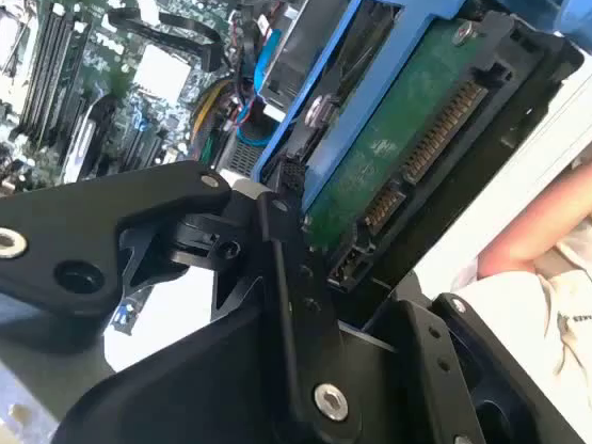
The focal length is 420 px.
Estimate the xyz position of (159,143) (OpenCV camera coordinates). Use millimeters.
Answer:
(-146, -84, 454)

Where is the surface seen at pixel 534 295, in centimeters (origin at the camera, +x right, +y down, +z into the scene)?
(37.5, 11.5, 65.2)

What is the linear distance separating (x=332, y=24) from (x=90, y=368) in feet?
0.867

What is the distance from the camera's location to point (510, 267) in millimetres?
665

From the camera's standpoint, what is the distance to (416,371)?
0.272 ft

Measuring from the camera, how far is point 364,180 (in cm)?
11.3

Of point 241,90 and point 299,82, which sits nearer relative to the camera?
point 299,82

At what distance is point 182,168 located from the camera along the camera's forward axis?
0.353ft

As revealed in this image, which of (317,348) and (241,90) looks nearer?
(317,348)

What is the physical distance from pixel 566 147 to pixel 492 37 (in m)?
0.490

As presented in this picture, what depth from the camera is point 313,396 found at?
6.4 cm

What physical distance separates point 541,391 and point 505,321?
0.629 metres

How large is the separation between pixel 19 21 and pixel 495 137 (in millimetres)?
462

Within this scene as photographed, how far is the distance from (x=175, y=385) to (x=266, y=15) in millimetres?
348

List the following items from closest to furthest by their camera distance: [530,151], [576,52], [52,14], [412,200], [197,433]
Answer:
1. [197,433]
2. [576,52]
3. [412,200]
4. [52,14]
5. [530,151]

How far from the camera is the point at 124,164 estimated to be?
1.550 feet

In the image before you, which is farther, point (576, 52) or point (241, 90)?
point (241, 90)

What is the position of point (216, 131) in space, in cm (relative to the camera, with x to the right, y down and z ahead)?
(-8.4, -9.5, 44.5)

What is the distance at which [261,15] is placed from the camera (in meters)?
0.351

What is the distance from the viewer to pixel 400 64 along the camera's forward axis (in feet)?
0.377

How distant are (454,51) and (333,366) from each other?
7.6cm

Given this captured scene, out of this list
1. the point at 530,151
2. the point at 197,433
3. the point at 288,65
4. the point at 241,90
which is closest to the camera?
the point at 197,433

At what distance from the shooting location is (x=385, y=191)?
4.14 inches
